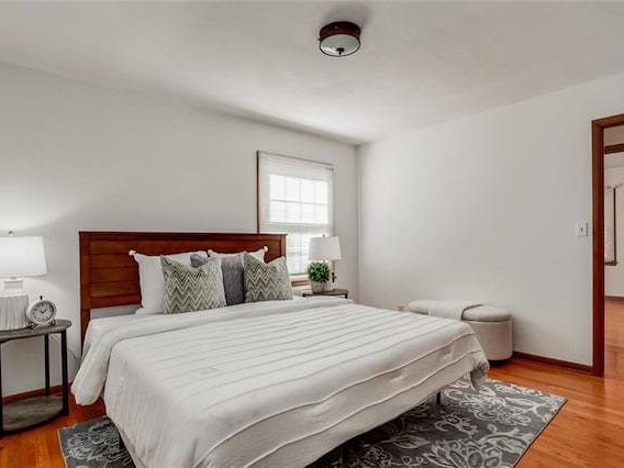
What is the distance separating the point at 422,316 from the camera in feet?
8.70

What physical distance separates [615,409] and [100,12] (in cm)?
422

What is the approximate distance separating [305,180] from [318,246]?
94cm

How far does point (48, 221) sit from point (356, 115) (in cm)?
307

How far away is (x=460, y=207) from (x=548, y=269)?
109 centimetres

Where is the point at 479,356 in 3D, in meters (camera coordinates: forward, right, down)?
(2.48, 1.14, 0.84)

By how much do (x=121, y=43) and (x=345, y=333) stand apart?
7.96ft

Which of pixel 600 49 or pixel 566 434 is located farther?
pixel 600 49

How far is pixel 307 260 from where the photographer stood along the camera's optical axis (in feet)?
15.3

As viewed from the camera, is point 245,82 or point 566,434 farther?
point 245,82

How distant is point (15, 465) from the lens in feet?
6.26

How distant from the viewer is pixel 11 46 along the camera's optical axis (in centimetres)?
244

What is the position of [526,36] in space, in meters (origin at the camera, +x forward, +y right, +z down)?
(2.46, 1.44, -1.33)

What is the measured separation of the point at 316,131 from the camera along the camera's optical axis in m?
4.52

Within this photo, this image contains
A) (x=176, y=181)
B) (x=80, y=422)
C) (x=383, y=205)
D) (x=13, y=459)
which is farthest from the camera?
(x=383, y=205)

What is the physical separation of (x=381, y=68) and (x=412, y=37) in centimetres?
46

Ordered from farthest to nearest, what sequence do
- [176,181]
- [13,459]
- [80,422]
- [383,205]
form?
1. [383,205]
2. [176,181]
3. [80,422]
4. [13,459]

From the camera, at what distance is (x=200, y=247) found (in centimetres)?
355

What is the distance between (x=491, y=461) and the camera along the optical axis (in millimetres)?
1937

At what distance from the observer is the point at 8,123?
2.66 meters

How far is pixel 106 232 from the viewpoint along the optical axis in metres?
2.98

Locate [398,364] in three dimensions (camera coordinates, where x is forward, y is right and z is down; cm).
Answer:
(187, 44, 67)

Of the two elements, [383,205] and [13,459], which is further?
[383,205]
